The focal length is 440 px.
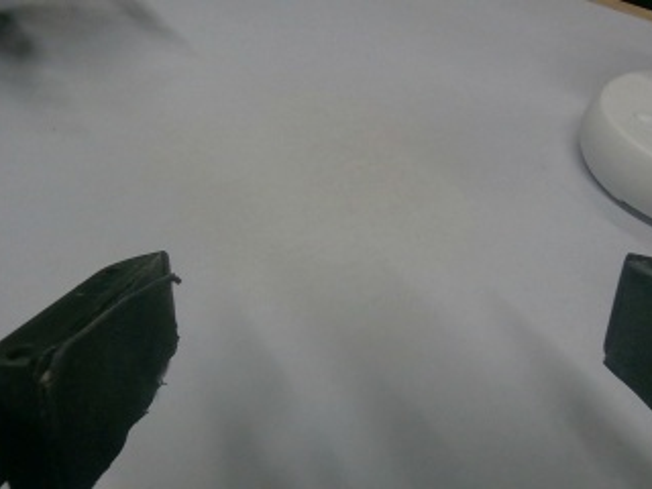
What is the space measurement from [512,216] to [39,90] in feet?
0.909

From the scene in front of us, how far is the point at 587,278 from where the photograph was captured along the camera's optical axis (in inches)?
6.73

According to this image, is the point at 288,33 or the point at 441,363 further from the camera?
the point at 288,33

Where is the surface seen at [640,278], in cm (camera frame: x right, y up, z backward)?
(5.5, -0.6, -7.5)

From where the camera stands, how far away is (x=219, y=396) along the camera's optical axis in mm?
140

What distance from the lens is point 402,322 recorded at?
0.158 metres

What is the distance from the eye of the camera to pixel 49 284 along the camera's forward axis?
0.559 feet

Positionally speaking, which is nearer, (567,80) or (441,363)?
(441,363)

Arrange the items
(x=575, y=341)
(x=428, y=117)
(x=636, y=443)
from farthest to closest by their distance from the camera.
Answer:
1. (x=428, y=117)
2. (x=575, y=341)
3. (x=636, y=443)

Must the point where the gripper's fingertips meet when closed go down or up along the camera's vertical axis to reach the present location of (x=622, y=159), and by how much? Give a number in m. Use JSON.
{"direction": "up", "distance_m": 0.044}

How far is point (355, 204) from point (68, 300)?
0.470 feet

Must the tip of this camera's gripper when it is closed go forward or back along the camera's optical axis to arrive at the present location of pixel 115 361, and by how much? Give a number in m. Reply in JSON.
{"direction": "back", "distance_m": 0.043}

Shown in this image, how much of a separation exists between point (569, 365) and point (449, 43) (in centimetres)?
26.0

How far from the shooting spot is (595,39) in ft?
1.090

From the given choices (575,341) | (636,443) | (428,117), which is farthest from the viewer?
(428,117)

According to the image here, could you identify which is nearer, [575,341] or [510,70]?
[575,341]

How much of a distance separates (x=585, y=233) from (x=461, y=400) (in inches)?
4.03

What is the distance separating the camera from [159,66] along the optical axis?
29.4 centimetres

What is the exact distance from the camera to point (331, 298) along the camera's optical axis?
0.541ft

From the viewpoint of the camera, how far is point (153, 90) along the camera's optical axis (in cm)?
27.2

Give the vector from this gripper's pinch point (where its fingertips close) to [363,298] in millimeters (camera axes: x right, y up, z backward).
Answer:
(1, -14, -53)

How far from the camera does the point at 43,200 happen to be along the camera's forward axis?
20.3 centimetres

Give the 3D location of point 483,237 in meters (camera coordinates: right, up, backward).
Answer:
(0.068, 0.003, -0.187)

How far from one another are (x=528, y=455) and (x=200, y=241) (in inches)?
5.53

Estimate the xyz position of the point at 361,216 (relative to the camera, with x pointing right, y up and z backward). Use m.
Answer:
(0.016, 0.012, -0.196)

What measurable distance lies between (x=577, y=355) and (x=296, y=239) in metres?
0.113

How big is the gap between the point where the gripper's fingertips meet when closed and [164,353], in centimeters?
5.4
